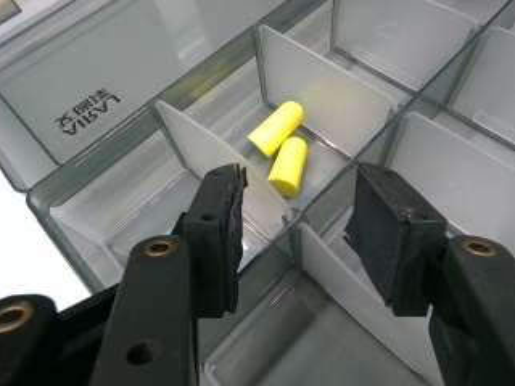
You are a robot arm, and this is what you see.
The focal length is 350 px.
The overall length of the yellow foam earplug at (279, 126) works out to 2.4 centimeters.
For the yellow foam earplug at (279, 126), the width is 1.1 centimeters.
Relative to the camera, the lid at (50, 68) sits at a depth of 19.0 centimeters.
